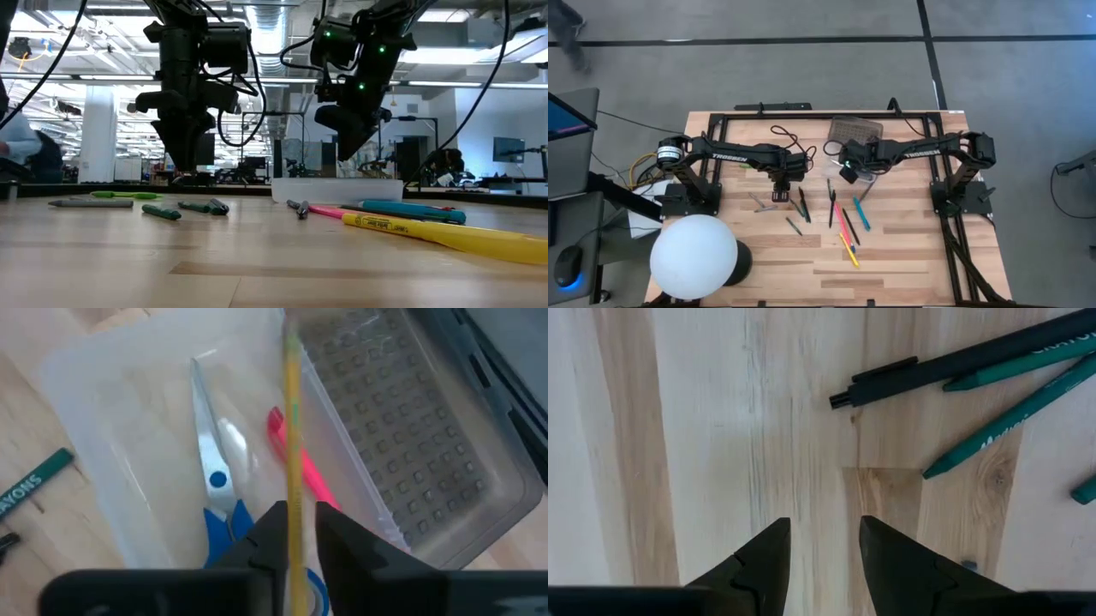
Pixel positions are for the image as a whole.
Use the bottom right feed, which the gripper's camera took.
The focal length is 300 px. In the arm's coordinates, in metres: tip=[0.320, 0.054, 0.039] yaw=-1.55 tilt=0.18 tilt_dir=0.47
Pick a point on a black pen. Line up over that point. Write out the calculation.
Black pen: pixel (946, 365)
Where the gripper would land: (826, 499)
Gap right in the picture ~ 0.052 m
Gap up in the picture ~ 0.063 m
Picture right, in the arm's axes = (cos(yaw), sin(yaw)) = (cos(-1.55), sin(-1.55)) = (0.021, -1.000)
Picture up, in the arm's axes = (-sin(yaw), cos(yaw)) = (1.000, 0.021)
Move = gap right * picture right + gap up * picture up = 0.052 * (0.021, -1.000) + 0.063 * (1.000, 0.021) = (0.064, -0.051) m
New position = tip + move = (0.320, 0.054) + (0.064, -0.051) = (0.384, 0.003) m
Length of the move = sqrt(0.064**2 + (-0.051)**2) = 0.082 m
Lined up before moving (within 0.02 m)? 0.082 >= 0.02, so no
